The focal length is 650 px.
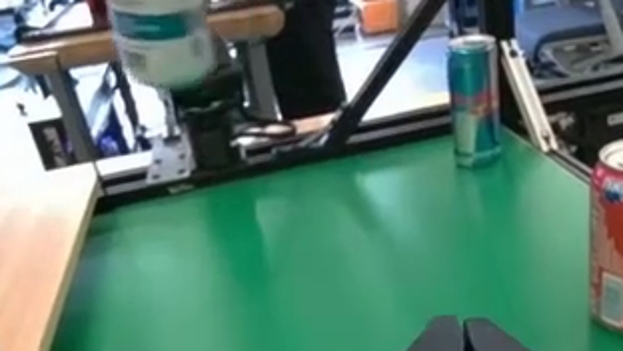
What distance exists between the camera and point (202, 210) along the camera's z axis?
0.72 metres

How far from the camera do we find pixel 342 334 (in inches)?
18.77

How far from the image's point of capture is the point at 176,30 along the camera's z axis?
71.2cm

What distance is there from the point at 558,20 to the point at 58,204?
9.246ft

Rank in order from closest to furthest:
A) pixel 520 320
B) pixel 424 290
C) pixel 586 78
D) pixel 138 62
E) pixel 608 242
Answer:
pixel 608 242 < pixel 520 320 < pixel 424 290 < pixel 138 62 < pixel 586 78

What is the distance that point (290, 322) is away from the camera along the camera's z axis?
50.3 cm

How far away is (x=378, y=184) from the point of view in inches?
27.88

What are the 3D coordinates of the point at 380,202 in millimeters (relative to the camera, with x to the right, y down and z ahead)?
(73, 29, 670)

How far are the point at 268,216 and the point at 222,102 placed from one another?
16.0 centimetres

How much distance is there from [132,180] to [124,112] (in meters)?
2.05

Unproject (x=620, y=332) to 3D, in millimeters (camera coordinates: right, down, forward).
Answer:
(207, 105, 403)

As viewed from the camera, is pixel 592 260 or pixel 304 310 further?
pixel 304 310

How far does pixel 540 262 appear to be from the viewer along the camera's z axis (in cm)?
51.4

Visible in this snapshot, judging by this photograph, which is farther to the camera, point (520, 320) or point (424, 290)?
point (424, 290)

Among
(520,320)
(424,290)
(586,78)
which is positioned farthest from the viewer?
(586,78)

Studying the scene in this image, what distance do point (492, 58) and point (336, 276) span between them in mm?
287

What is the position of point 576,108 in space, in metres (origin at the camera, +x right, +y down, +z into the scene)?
(0.347, -0.088, 0.820)

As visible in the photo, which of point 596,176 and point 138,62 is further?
point 138,62

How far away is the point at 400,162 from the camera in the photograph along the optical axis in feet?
2.48

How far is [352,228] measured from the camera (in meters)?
0.62

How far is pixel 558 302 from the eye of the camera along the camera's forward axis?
46.1cm

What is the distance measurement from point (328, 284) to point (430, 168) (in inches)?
9.49

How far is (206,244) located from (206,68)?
0.672ft
